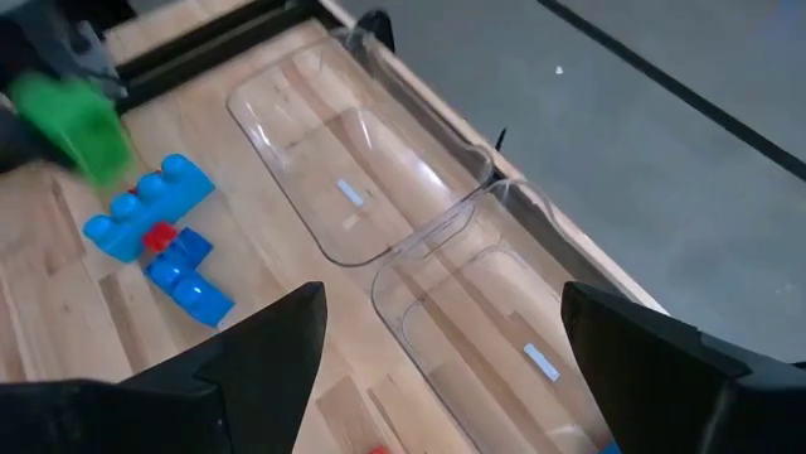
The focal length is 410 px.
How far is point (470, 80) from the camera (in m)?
1.761
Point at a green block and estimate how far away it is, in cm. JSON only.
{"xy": [85, 128], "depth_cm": 22.7}
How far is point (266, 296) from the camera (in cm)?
42.6
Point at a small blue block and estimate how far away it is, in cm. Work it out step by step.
Location: (171, 189)
Edge pixels: (101, 249), (196, 166)
Size in the image = sqrt((196 - 101)^2 + (249 - 166)^2) = 126 px
Real size: about 12.7 cm
Distance from the camera = focal length * real size / size in the image = 410 * 12.7 / 126 = 41.3 cm
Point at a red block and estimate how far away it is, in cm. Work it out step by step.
Location: (160, 235)
Edge pixels: (148, 249), (170, 225)
Size in the image = sqrt((170 - 148)^2 + (249 - 225)^2) = 33 px
Real size: about 3.3 cm
Distance from the camera = focal length * real size / size in the image = 410 * 3.3 / 33 = 41.0 cm
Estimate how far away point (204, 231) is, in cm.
46.5
